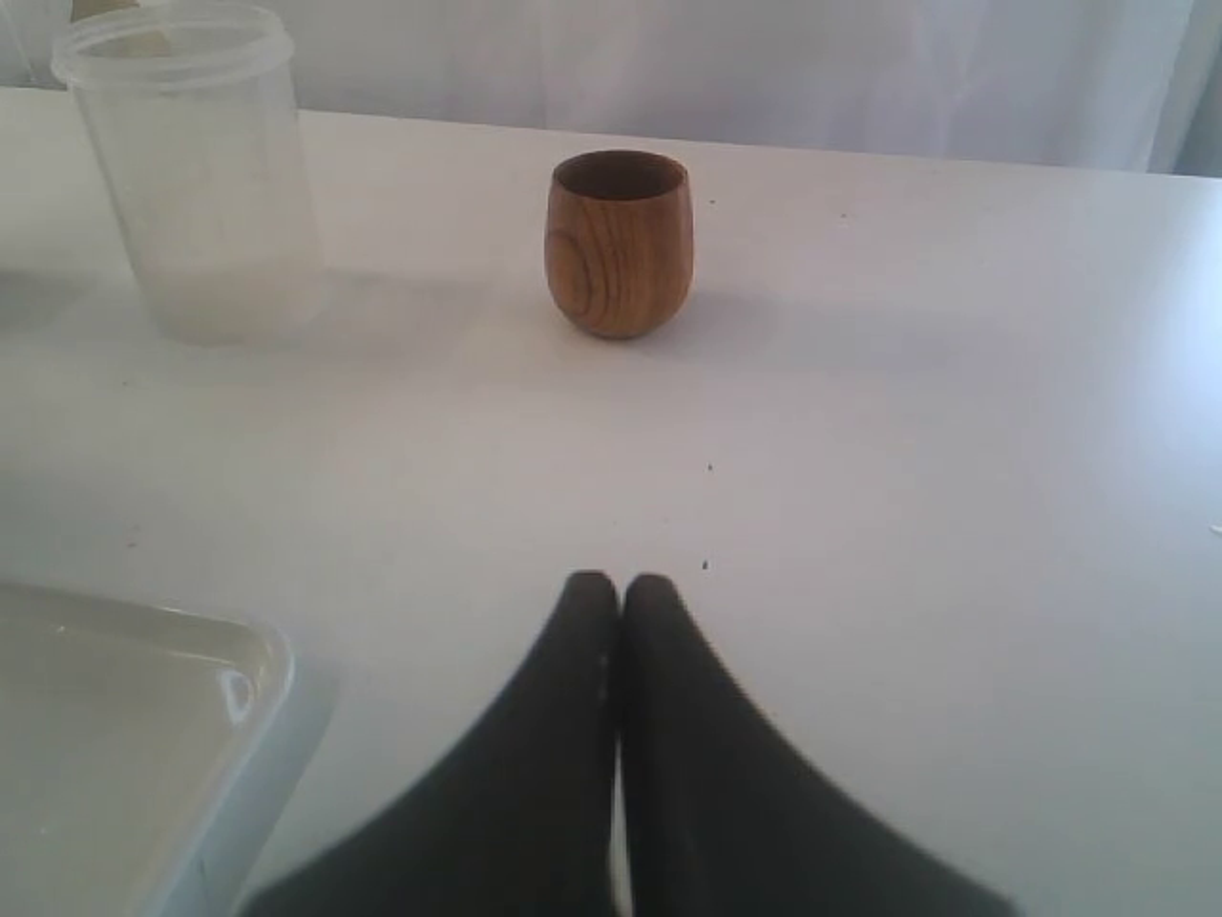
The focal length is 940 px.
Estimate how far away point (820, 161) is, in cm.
72.2
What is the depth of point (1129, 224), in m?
0.632
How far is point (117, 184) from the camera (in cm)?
47.0
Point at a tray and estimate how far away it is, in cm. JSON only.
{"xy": [231, 660], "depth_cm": 33.1}
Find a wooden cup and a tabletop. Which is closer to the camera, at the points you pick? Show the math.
Wooden cup: pixel (615, 247), depth ≈ 47.8 cm
Tabletop: pixel (955, 480), depth ≈ 41.4 cm
Compare the depths: 41.4 < 47.8
Closer: tabletop
